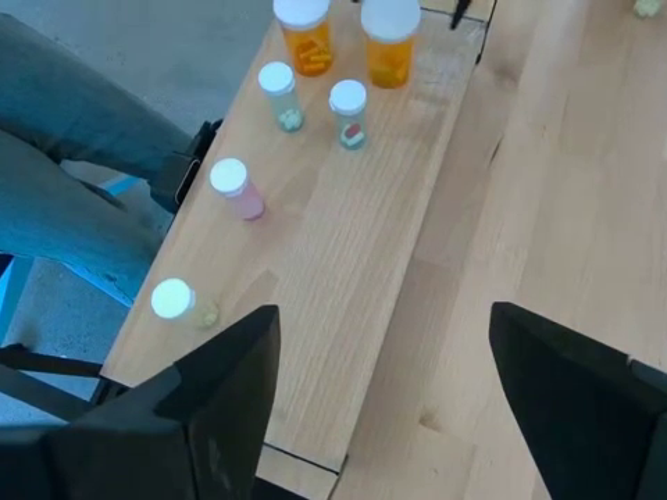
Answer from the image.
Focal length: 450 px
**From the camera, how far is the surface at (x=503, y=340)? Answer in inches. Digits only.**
3.9

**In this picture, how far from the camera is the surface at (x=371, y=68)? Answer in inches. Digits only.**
15.1

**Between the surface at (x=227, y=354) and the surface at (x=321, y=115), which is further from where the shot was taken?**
surface at (x=321, y=115)

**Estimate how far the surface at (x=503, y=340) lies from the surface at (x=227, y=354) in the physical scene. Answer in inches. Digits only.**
2.3

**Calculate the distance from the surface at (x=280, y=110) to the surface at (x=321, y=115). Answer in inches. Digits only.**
1.8

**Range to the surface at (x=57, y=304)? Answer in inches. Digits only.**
49.9

